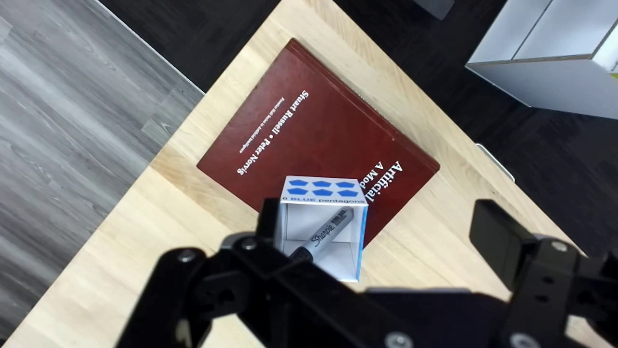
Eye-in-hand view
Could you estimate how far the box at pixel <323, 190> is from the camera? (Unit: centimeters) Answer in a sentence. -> From the viewpoint of this photo, the box at pixel <323, 190> is 40.2 cm away.
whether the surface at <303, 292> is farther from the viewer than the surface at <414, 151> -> No
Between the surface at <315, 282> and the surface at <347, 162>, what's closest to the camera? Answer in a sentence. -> Between the surface at <315, 282> and the surface at <347, 162>, the one that comes first in depth is the surface at <315, 282>.
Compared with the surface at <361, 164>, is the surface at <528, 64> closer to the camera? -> No
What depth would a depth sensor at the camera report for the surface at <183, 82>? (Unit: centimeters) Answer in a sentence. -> The picture puts the surface at <183, 82> at a depth of 130.5 cm.
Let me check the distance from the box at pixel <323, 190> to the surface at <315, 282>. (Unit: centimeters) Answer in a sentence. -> The distance separating the box at pixel <323, 190> and the surface at <315, 282> is roughly 31.3 cm.
